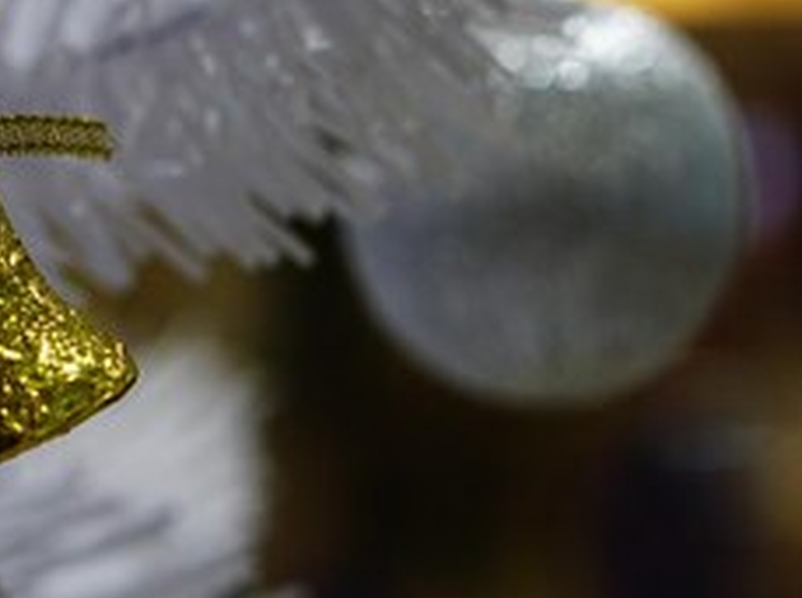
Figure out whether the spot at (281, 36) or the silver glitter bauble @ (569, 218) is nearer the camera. The spot at (281, 36).
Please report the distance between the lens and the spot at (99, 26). About 48.2 cm.
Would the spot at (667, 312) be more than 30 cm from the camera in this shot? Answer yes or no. Yes.
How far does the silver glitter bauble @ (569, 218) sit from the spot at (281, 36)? About 14.3 cm.
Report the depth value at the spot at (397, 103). About 47.8 cm.
